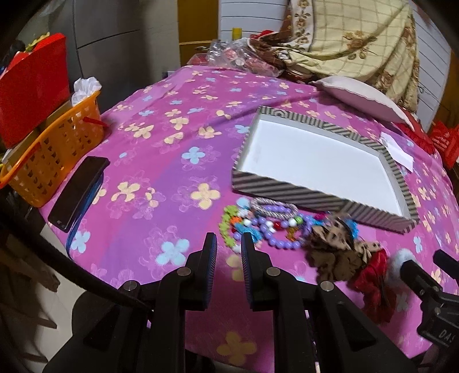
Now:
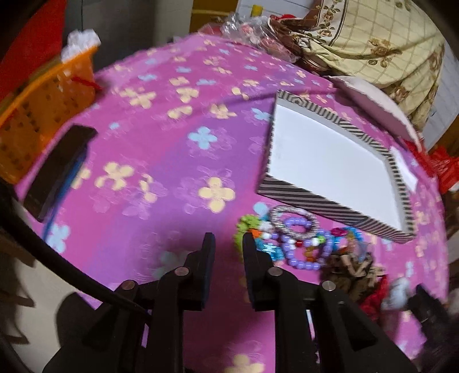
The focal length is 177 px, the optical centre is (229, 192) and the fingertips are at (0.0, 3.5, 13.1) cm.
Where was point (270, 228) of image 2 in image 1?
[249, 214]
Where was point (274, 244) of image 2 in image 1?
[255, 228]
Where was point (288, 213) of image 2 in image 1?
[269, 204]
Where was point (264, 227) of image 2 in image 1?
[242, 214]
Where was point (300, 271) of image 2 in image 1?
[282, 252]
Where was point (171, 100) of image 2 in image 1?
[166, 129]
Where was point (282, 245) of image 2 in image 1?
[260, 228]
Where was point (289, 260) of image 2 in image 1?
[269, 241]
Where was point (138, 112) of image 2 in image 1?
[140, 142]
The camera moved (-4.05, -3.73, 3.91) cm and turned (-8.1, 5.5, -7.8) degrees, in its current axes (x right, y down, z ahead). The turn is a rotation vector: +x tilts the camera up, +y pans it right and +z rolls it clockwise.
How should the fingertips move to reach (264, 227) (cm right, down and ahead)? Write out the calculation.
Match in image 1: (242, 214)
Lens distortion: small
With the camera's turn undone = (242, 214) rotated by (8.1, -5.5, 7.8) degrees = (224, 189)
Shift in x = 224 − 264 = -40 px
Pixels from centre = 224 − 229 = -5 px
Depth = (focal length × move right − pixels from centre × move ahead) ÷ shift = (177 × (-4.05) − (-5) × 3.91) ÷ (-40) = (-716.85 − (-19.55)) ÷ (-40) = -697.3 ÷ (-40) = 17.4 cm
Right of the camera ≈ 3.5 cm
Down from the camera ≈ 3.6 cm
From the fingertips = (right, down, depth) − fingertips = (3.5, 3.6, 17.4) − (0.0, 3.5, 13.1) = (3.5, 0.1, 4.3) cm
Would closing now pinch that exact spot? no
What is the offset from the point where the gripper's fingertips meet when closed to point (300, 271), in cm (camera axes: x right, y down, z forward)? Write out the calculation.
Match in image 1: (282, 252)
Lens distortion: too large to triangulate
Estimated depth ≈ 16.7 cm
Right of the camera ≈ 7.6 cm
Down from the camera ≈ 8.6 cm
From the fingertips = (right, down, depth) − fingertips = (7.6, 8.6, 16.7) − (0.0, 3.5, 13.1) = (7.6, 5.1, 3.6) cm
Would closing now pinch that exact spot? no
